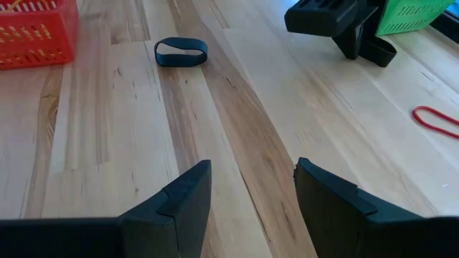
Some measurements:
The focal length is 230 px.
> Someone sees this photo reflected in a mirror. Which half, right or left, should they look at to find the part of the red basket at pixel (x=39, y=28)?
right
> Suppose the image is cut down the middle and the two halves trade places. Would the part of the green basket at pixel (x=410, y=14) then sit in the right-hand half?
no
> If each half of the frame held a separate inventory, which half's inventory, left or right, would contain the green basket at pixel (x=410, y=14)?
right
